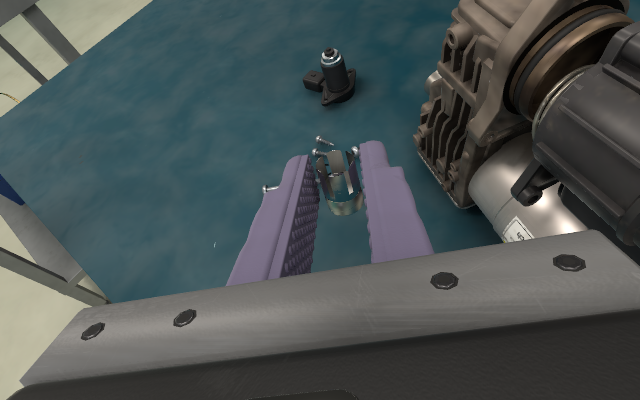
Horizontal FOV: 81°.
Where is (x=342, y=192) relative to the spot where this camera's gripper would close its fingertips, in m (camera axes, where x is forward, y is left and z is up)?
(-0.012, -0.001, -0.011)

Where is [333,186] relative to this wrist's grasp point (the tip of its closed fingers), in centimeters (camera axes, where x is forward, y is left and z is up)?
(-1.5, 0.3, -0.8)

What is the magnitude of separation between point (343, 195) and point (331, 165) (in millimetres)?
19

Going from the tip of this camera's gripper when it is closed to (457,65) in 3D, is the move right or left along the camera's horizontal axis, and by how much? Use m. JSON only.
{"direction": "right", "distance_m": 0.066}

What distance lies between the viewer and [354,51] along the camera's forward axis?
425mm

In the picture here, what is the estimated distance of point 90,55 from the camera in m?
0.612

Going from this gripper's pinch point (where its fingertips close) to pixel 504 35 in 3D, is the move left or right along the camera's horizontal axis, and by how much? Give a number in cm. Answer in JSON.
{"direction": "right", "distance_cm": 7.2}

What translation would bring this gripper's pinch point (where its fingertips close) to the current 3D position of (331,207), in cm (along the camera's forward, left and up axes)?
(-0.1, 0.4, -1.8)

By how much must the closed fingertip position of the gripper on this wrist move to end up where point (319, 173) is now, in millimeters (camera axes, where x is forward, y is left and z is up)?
(-15, 10, -2)

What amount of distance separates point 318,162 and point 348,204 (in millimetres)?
25

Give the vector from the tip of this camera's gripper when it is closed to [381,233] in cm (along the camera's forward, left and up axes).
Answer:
(-8.0, -0.8, -2.4)

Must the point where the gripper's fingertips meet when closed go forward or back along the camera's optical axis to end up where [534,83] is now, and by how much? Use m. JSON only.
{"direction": "back", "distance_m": 0.035}

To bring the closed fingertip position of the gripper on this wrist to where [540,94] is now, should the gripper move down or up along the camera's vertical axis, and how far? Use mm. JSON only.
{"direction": "up", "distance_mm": 35}

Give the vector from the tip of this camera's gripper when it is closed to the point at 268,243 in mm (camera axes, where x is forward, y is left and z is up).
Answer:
(-72, 25, -27)

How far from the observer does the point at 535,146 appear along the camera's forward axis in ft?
0.499

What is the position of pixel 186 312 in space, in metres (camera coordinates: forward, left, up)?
(0.075, 0.027, -0.023)

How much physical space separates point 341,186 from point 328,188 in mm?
12

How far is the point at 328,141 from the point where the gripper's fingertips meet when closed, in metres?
0.170

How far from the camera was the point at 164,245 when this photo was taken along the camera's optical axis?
33.8 cm

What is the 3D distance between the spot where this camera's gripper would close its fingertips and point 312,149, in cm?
17.5
